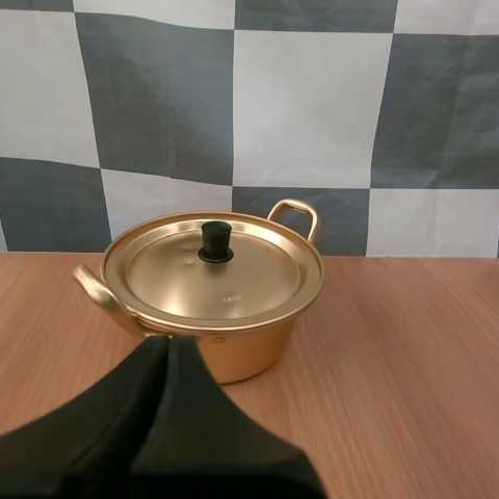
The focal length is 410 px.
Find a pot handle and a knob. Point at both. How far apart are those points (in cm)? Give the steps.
Pot handle: pixel (284, 205), depth ≈ 37.9 cm
Knob: pixel (214, 252), depth ≈ 30.6 cm
Gap in the image plane ≈ 7.8 cm
Depth gap = 37.9 - 30.6 = 7.3 cm
Total distance = √(gap in the image plane² + depth gap²) = √(7.8² + 7.3²) = 10.7 cm
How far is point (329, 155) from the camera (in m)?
0.44
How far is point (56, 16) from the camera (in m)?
0.41
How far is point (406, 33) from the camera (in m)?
0.40
